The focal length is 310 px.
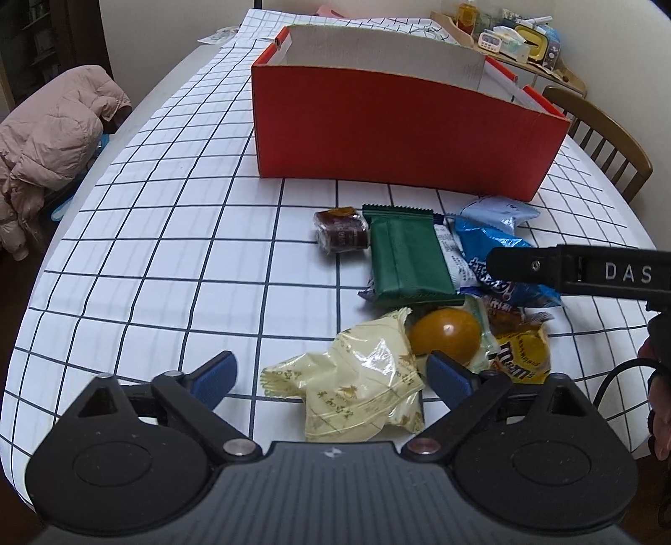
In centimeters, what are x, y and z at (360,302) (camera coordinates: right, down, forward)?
(1.8, 1.5, 20.1)

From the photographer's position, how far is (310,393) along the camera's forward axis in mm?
125

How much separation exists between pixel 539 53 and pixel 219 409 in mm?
1439

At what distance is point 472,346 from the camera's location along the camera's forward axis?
160mm

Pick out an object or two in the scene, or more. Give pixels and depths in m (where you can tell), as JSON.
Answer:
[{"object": "dark brown sweet", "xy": [342, 230], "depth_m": 0.202}, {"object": "green bar", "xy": [406, 256], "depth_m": 0.187}, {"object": "pale yellow crinkled wrapper", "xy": [356, 390], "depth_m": 0.127}, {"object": "wooden chair", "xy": [603, 130]}, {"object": "yellow candy bag", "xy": [519, 351], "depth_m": 0.156}, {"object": "orange ball", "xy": [445, 330], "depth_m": 0.159}]

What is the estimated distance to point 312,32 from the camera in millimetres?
306

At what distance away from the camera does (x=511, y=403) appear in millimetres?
81

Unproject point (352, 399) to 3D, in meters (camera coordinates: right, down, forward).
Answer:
(0.008, 0.051, 0.125)

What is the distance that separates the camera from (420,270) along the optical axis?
0.588 feet

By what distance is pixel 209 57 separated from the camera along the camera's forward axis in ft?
1.736

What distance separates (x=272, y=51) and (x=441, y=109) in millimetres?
154

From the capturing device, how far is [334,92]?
0.646 ft

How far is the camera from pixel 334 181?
0.886 ft

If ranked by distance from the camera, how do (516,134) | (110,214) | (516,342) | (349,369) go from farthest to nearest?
(110,214) > (516,134) > (516,342) > (349,369)

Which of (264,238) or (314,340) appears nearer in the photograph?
(314,340)

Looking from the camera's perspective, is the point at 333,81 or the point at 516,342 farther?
the point at 333,81

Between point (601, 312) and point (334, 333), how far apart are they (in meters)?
0.246

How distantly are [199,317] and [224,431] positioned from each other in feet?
0.442
